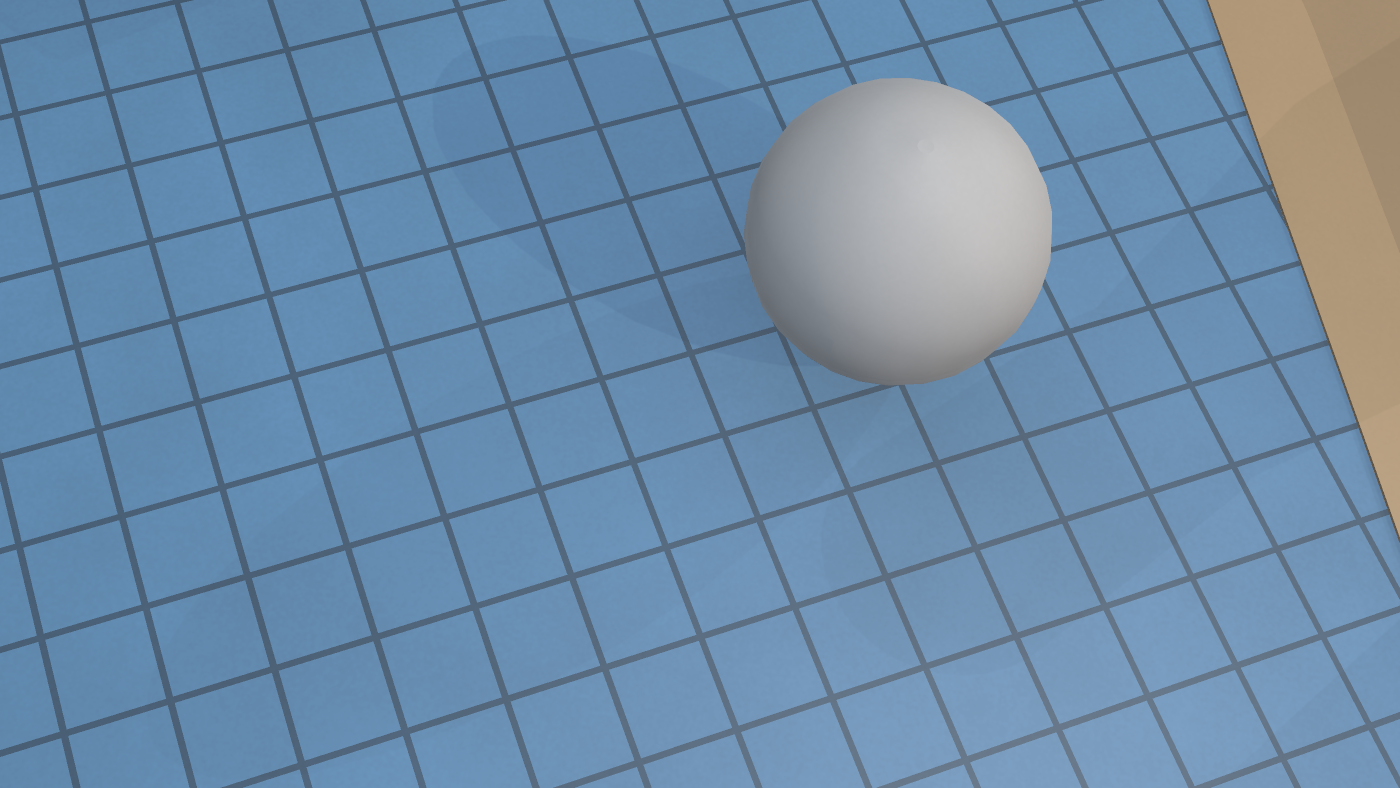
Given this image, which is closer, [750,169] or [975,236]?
[975,236]

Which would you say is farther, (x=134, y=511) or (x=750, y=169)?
(x=750, y=169)

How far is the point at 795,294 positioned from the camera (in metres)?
0.280

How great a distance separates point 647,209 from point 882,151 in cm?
5.6

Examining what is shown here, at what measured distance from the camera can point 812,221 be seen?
0.275 m

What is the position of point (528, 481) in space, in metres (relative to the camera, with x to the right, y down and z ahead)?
(-0.025, 0.013, 0.295)

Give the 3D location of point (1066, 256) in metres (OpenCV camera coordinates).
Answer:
(0.059, -0.022, 0.321)

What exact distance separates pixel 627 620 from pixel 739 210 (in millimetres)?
72

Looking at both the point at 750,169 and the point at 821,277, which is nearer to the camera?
the point at 821,277

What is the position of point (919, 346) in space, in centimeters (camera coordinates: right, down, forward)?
(3.1, -0.7, 27.9)

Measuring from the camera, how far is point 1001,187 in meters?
0.275

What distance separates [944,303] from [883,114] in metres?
0.028

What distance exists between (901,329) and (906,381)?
0.047 ft

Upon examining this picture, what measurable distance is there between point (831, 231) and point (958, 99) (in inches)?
1.11

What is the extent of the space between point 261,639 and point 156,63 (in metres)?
0.101

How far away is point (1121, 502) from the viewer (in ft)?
0.989

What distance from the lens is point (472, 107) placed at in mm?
324

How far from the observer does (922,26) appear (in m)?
0.339

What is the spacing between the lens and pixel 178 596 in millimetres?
282

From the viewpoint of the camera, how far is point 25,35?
323 mm

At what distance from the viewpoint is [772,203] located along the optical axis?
11.08 inches
